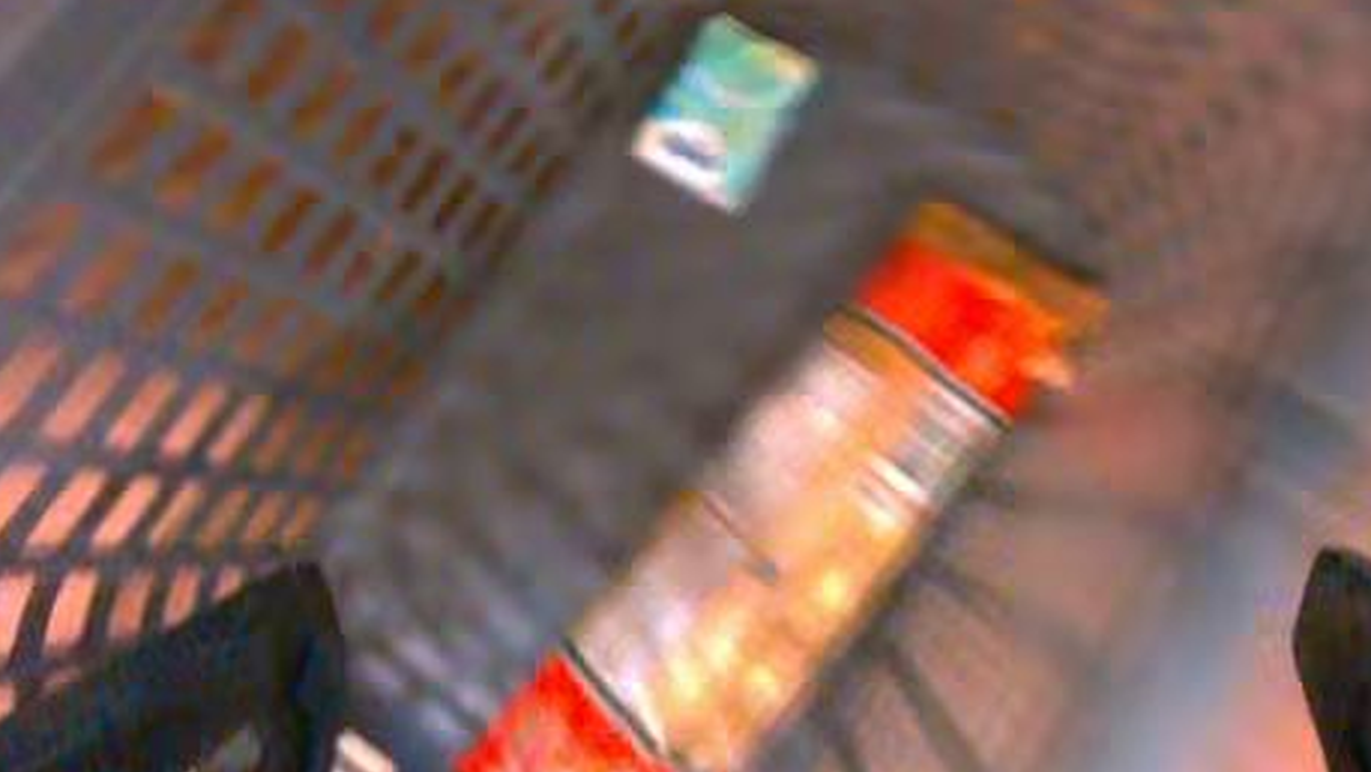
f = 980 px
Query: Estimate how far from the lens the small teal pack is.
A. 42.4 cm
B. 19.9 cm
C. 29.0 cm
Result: A
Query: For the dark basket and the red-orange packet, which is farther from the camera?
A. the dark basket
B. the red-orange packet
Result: B
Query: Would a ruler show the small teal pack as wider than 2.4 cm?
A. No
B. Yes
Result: B
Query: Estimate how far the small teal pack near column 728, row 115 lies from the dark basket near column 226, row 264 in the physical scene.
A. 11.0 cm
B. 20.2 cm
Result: B
